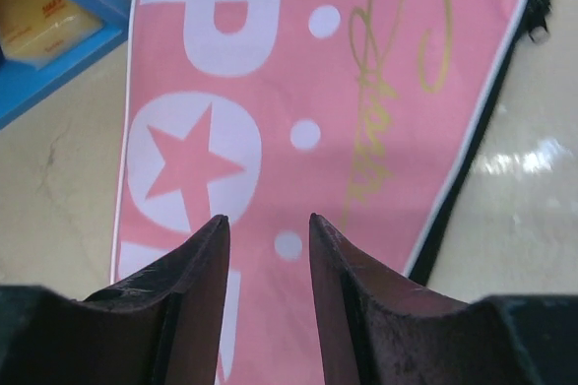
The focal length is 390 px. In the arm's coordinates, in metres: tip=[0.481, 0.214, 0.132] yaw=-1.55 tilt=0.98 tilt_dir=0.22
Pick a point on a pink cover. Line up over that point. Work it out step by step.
Pink cover: at (312, 72)
Where the gripper would land: (306, 217)
Error right in the picture ≈ 0.006 m
Error up in the picture ≈ 0.082 m
Picture right, in the arm's axes = (cos(yaw), sin(yaw)) = (cos(-1.55), sin(-1.55)) = (0.021, -1.000)
Picture up, in the arm's axes = (-sin(yaw), cos(yaw)) = (1.000, 0.021)
Move = error right * picture right + error up * picture up = 0.006 * (0.021, -1.000) + 0.082 * (1.000, 0.021) = (0.082, -0.004) m
New position = tip + move = (0.481, 0.214) + (0.082, -0.004) = (0.563, 0.210) m
Length of the move = sqrt(0.082^2 + (-0.004)^2) = 0.082 m
Lined up before moving (within 0.02 m)? 0.082 >= 0.02, so no
